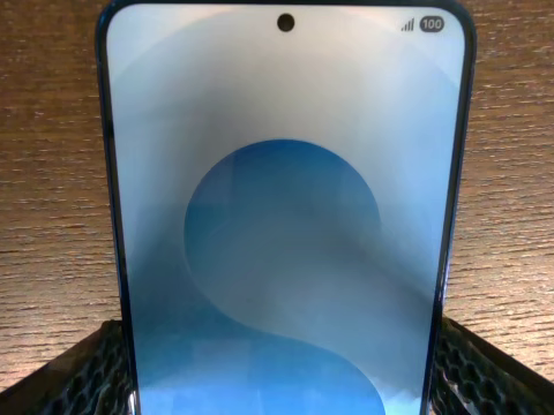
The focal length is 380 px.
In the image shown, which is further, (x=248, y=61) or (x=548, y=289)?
(x=548, y=289)

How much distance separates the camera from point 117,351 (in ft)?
0.281

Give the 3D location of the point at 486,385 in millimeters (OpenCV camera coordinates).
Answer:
(40, 34, 69)

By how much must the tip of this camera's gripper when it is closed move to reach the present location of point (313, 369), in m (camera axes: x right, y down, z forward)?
(0.008, 0.007, -0.001)

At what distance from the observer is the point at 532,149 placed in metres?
0.088

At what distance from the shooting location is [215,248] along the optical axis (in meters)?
0.086

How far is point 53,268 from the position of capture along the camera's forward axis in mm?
95

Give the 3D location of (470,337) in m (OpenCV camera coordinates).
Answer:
(0.042, 0.028, 0.079)

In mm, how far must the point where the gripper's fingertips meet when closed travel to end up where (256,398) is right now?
16

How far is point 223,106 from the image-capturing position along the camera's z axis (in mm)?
78

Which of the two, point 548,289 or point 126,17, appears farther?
point 548,289

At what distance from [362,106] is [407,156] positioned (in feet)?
0.048

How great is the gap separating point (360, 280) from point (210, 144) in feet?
0.152

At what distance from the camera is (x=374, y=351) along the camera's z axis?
0.305ft

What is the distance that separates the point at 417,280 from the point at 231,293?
4.4 centimetres

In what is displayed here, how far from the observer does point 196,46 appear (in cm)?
7.4

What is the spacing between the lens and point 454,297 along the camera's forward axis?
9.7 cm

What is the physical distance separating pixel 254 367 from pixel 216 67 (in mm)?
71

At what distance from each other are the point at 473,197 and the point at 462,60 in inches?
1.32

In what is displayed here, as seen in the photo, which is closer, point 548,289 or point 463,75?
point 463,75

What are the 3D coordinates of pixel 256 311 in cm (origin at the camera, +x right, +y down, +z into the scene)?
(-0.5, 2.5, 9.0)

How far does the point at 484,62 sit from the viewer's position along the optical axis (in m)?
0.083

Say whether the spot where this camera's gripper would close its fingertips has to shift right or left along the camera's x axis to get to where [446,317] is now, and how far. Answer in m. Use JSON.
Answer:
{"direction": "right", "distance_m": 0.040}
